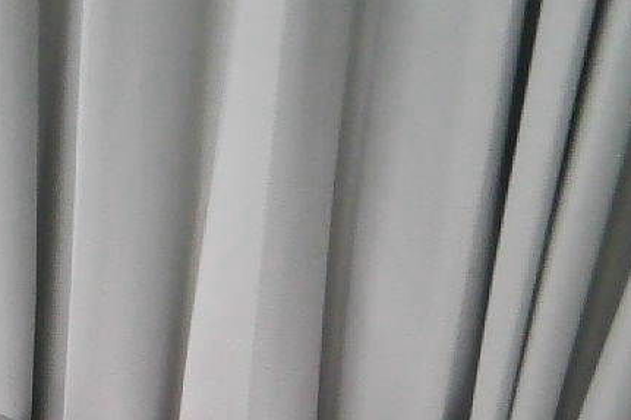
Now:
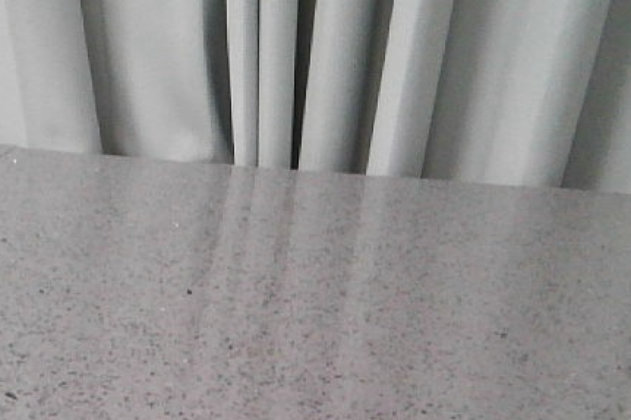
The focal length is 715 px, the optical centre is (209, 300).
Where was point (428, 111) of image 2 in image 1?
out of view
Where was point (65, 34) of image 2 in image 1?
[297, 416]
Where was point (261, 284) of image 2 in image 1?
out of view
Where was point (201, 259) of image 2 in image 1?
out of view
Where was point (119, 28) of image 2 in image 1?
[351, 411]
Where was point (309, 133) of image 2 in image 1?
out of view
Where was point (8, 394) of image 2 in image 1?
out of view
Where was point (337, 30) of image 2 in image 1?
out of view
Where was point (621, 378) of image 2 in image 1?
out of view
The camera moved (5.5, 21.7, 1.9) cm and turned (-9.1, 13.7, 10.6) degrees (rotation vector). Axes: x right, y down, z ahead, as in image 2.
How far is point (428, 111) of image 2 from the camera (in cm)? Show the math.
Same point in image 1: out of view, so can't triangulate
Depth ≈ 60.5 cm
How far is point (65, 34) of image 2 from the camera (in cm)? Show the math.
Same point in image 1: (297, 416)
Lens distortion: small
Corrected for the turn = (297, 416) rotated by (9.1, -13.7, -10.6) degrees = (135, 299)
Parallax in y = 299 − 34 = 265 px
Pixels from centre = 299 − 300 = -1 px
Depth = (focal length × move down − pixels from centre × move ahead) ÷ parallax = (715 × 21.7 − (-1) × 1.9) ÷ 265 = (15515.5 − (-1.9)) ÷ 265 = 15517.4 ÷ 265 = 58.6 cm
